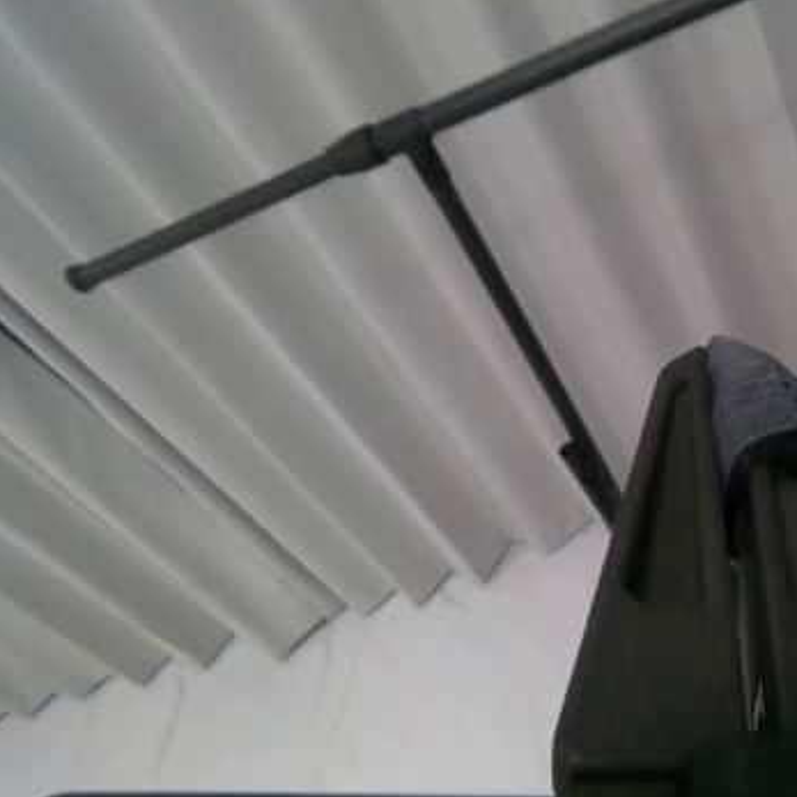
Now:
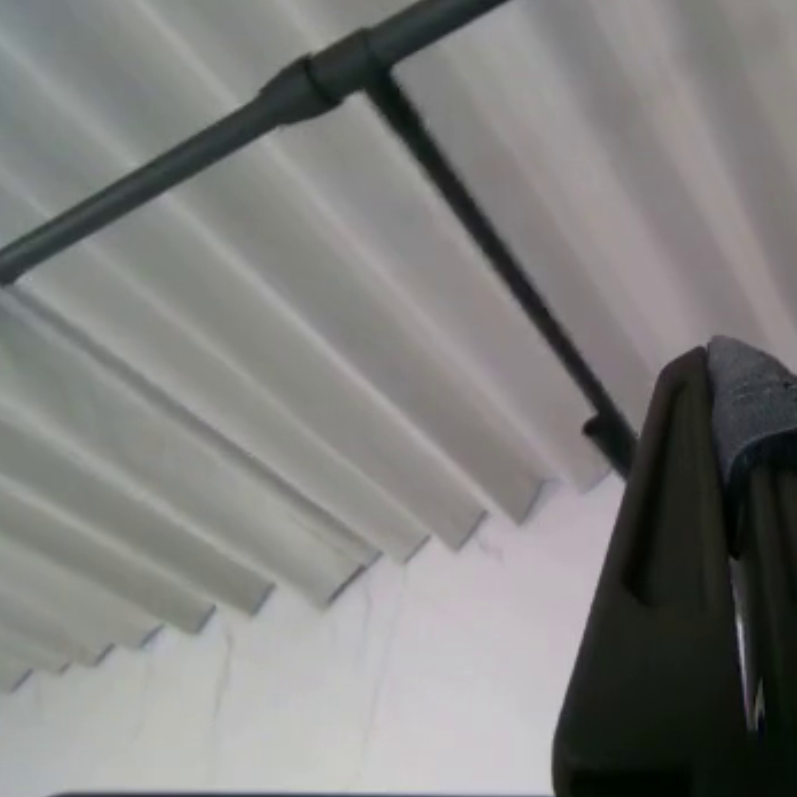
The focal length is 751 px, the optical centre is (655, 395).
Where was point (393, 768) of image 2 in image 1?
out of view
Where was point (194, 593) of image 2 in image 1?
[151, 641]
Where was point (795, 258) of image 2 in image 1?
[754, 336]
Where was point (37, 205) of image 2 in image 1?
[68, 243]
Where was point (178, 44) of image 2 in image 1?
[225, 117]
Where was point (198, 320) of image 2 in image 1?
[202, 362]
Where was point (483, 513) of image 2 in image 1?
[450, 570]
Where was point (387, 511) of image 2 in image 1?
[356, 561]
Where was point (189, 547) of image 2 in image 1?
[154, 592]
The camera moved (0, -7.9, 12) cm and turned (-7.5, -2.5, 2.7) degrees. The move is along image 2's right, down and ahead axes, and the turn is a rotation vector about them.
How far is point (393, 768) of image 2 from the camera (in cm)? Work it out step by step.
In image 1: out of view, so can't triangulate
Depth: about 148.5 cm
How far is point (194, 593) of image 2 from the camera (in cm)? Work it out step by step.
In image 1: (151, 641)
Lens distortion: too large to triangulate
Depth: about 199.3 cm
